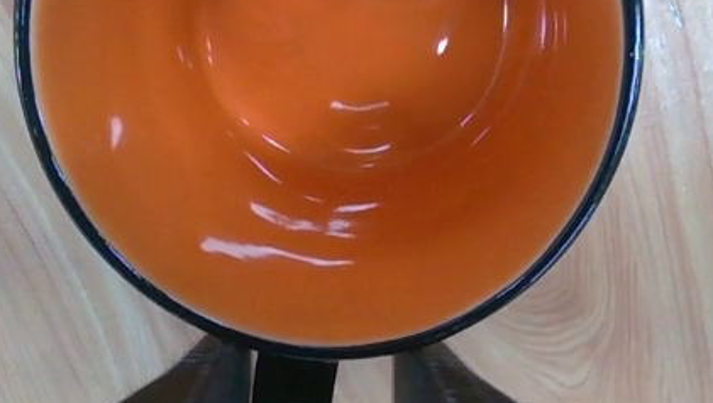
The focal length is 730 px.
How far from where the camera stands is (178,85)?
141 mm

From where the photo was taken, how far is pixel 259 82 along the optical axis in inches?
6.24

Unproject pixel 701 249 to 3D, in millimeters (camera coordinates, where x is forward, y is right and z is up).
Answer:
(197, 91, -13)

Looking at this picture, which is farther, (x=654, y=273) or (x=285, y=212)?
(x=654, y=273)

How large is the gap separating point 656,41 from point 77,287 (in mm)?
170

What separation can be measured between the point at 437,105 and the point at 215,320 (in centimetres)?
7.5

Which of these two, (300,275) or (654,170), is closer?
(300,275)

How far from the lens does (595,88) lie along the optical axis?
0.110 meters

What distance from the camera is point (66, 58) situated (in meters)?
0.106

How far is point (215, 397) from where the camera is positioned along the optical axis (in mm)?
99

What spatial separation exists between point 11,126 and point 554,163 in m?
0.149

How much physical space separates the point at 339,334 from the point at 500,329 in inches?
4.30

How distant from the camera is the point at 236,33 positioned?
15.7 centimetres

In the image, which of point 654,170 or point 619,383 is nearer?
point 654,170

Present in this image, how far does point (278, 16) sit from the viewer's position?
158 mm

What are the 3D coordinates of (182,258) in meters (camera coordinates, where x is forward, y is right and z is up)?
(0.112, -0.027, -0.009)

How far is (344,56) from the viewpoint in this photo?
159mm
